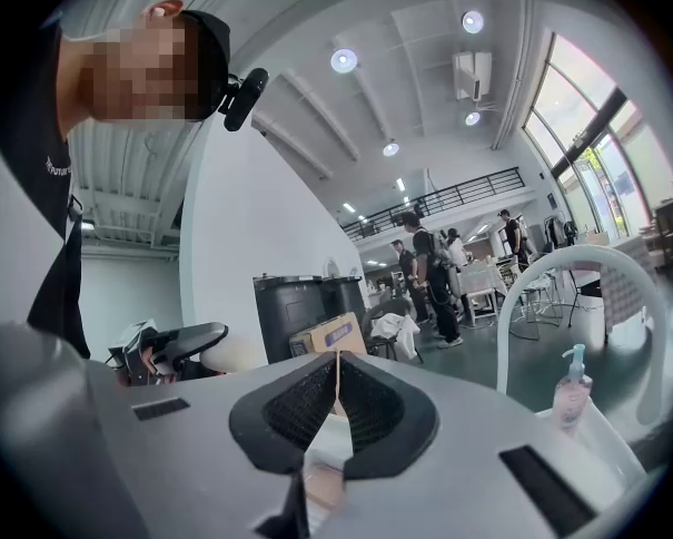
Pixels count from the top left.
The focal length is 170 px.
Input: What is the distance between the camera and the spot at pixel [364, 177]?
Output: 19.2ft
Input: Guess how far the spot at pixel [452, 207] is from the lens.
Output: 14.9ft
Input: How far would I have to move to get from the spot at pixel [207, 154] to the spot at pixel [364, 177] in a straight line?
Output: 20.6ft
